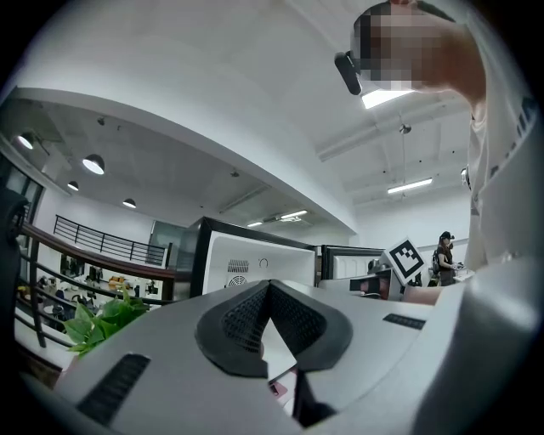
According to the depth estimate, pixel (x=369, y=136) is 6.2 feet from the camera.
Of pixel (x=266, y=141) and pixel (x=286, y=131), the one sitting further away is pixel (x=286, y=131).
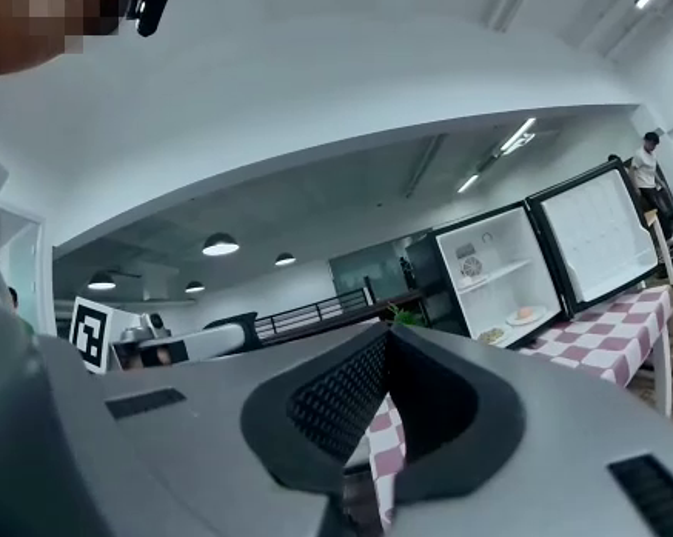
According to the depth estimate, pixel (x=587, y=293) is 1.7 feet from the camera.
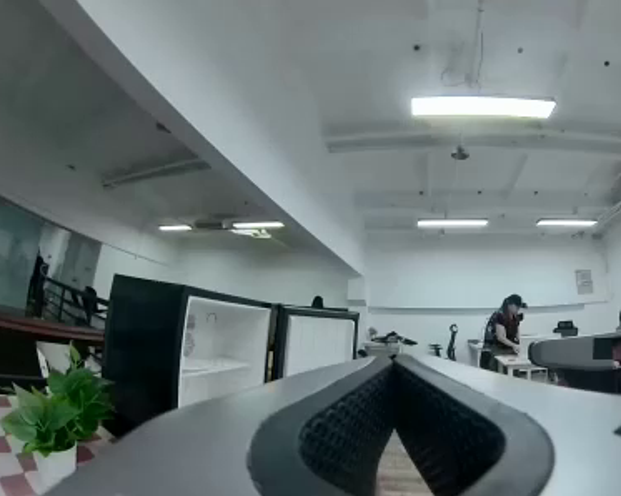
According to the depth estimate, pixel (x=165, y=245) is 18.7 feet from the camera.
